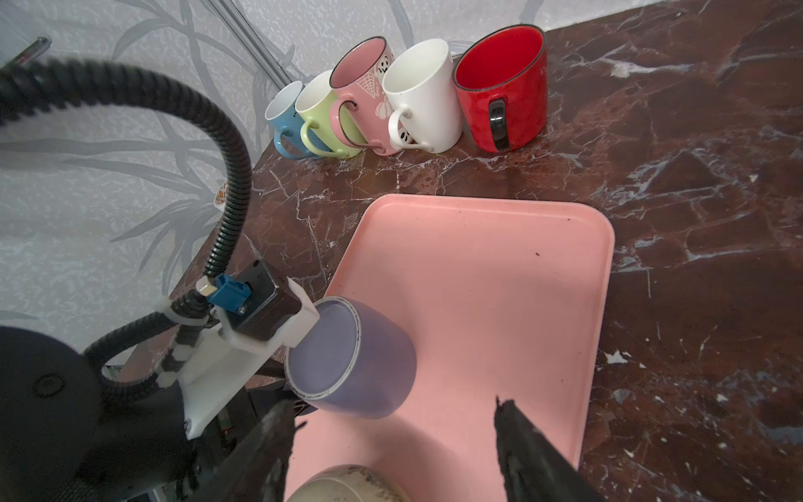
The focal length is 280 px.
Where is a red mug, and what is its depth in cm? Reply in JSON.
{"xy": [500, 70], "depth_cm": 32.4}
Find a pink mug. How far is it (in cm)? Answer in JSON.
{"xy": [369, 107], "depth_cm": 36.3}
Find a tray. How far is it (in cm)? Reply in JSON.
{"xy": [486, 274], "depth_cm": 27.3}
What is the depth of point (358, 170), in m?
0.462
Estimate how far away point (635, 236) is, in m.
0.230
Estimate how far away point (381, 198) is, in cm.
38.0
